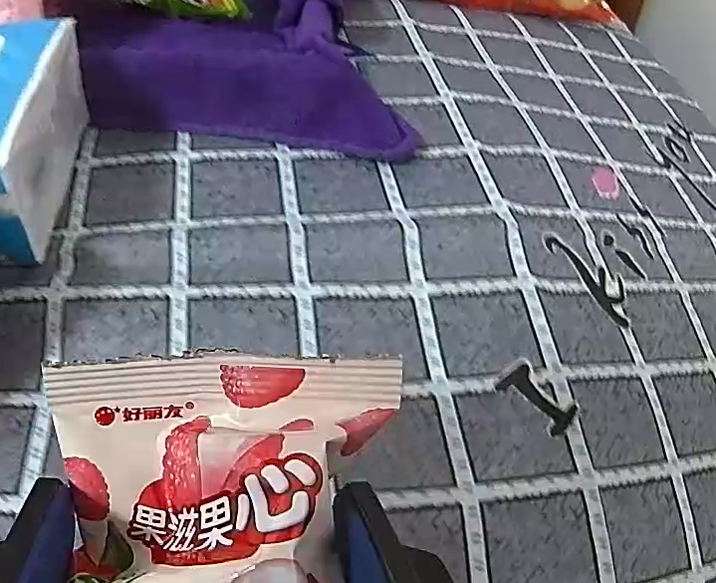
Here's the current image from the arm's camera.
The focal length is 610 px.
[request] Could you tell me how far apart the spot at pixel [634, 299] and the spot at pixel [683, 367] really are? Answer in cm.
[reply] 3 centimetres.
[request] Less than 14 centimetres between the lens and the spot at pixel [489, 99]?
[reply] No.
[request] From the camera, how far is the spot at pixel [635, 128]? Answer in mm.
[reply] 327 millimetres.
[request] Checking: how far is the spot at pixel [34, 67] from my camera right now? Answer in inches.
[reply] 7 inches.
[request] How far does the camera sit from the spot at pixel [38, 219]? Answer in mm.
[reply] 196 millimetres.
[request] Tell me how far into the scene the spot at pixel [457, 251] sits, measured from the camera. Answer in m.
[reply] 0.24 metres.
